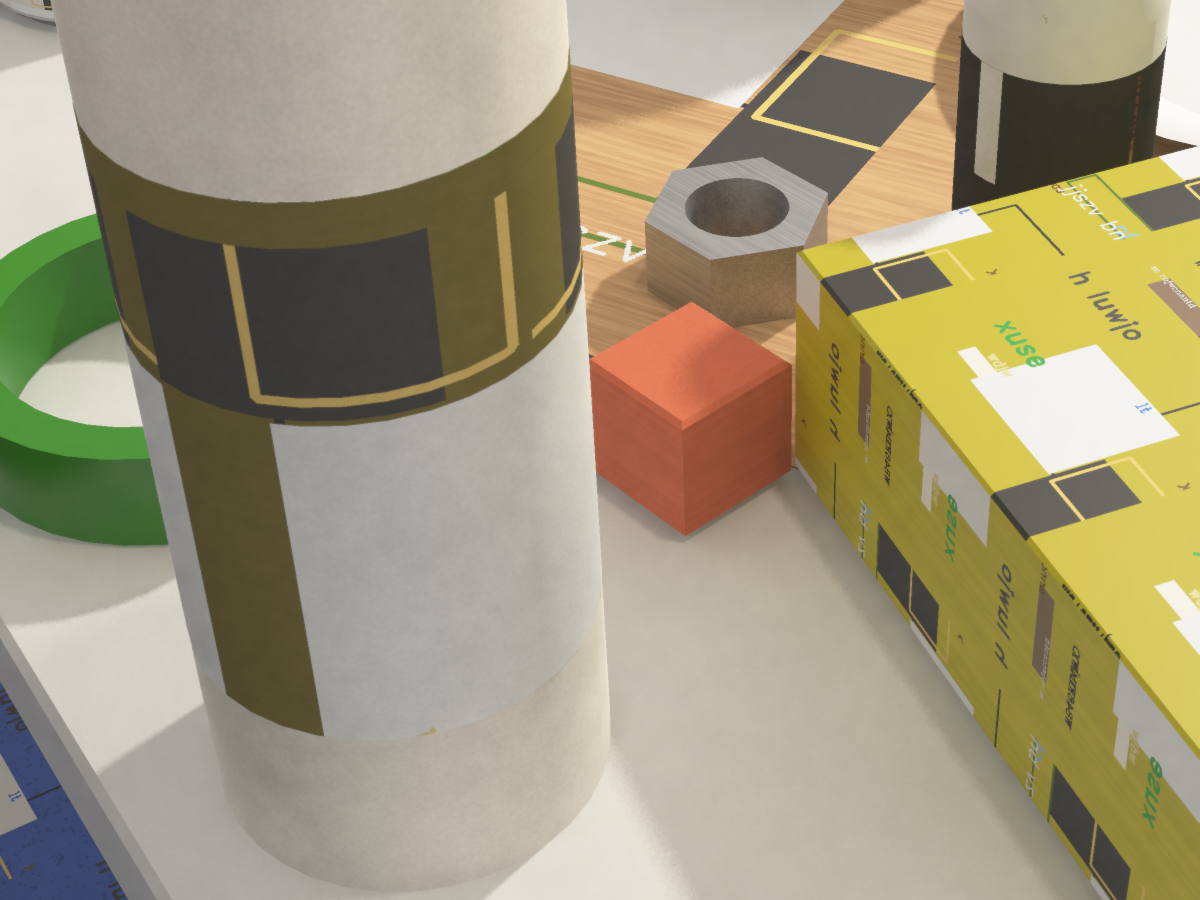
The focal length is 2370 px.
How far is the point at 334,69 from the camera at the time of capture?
0.32m

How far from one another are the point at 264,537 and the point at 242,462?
15mm

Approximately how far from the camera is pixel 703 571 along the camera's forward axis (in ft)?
1.62

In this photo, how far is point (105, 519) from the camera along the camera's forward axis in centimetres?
50.2

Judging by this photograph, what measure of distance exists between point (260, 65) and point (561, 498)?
0.340 ft

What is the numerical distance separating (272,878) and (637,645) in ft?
0.29

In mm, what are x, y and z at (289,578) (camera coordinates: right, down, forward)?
(-50, 21, 383)

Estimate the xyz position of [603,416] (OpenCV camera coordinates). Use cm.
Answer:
(0.1, -0.7, 50.2)

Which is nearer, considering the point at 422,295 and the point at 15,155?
the point at 422,295

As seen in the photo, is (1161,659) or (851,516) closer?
(1161,659)

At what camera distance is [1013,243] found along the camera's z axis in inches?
18.80

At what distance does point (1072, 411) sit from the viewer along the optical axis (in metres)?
0.44

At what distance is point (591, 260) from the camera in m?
0.58

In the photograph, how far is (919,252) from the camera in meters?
0.48

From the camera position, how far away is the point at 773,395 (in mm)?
496

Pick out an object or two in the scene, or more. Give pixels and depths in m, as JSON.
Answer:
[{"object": "cube", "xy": [690, 417], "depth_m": 0.482}]

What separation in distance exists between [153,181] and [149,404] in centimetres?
5.1

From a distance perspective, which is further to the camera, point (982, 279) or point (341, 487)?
point (982, 279)
